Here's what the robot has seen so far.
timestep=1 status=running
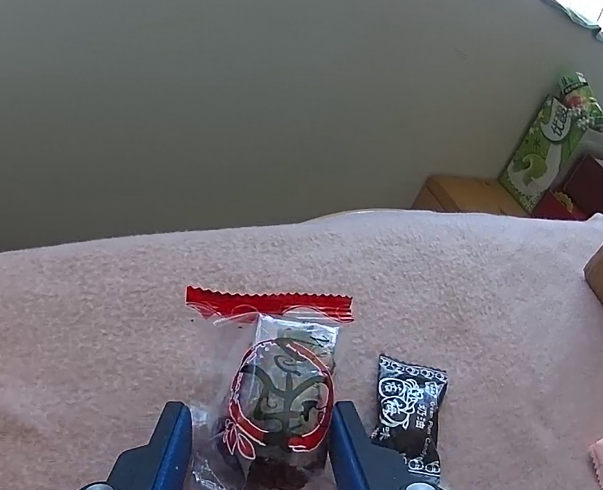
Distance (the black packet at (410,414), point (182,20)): 484 millimetres
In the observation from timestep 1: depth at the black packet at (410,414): 133 millimetres
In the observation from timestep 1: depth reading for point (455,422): 146 millimetres
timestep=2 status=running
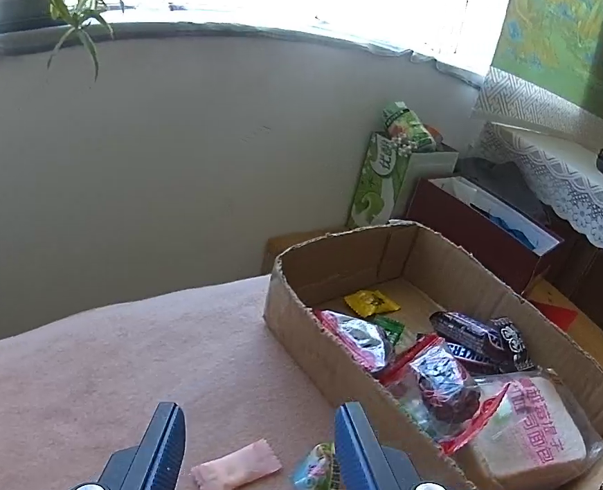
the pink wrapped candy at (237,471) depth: 218 millimetres
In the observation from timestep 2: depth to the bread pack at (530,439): 219 millimetres
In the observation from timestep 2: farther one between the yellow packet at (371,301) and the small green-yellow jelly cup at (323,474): the yellow packet
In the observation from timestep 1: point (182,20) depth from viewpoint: 446 millimetres
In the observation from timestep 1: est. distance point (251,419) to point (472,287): 145 millimetres
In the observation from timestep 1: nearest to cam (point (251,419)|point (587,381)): point (251,419)
